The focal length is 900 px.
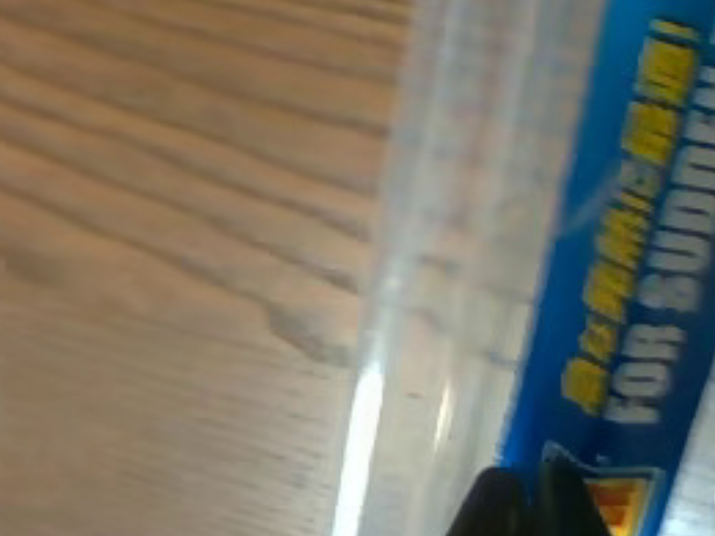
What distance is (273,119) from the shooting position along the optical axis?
0.23 m

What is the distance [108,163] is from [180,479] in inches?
3.57

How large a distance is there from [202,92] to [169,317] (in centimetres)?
6.3

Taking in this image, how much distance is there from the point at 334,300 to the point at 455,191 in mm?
44

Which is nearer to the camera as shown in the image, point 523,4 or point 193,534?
point 523,4

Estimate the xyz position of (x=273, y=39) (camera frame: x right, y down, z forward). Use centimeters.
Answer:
(-1.9, -5.5, 22.0)

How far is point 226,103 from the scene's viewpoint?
0.23 meters

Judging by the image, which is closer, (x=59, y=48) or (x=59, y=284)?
(x=59, y=48)

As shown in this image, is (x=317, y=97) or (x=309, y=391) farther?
(x=309, y=391)

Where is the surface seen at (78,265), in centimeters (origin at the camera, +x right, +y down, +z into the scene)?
(-7.4, -0.1, 26.2)

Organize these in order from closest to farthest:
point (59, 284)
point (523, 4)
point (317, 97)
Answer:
point (523, 4) < point (317, 97) < point (59, 284)

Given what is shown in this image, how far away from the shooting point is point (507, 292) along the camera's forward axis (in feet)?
0.70

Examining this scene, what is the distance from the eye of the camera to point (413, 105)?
0.21 meters

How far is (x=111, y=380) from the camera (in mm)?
269

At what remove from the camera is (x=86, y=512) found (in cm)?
28.6

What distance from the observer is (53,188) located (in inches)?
10.15

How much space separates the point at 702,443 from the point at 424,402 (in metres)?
0.07

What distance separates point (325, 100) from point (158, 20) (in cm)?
4.8

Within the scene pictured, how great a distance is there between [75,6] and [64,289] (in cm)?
7.8

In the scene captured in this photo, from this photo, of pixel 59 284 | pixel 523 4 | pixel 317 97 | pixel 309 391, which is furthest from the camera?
pixel 59 284

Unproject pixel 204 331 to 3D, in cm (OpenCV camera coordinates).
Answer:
(-3.9, 1.6, 25.1)

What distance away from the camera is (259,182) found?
232mm

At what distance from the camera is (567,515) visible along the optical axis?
0.257 ft
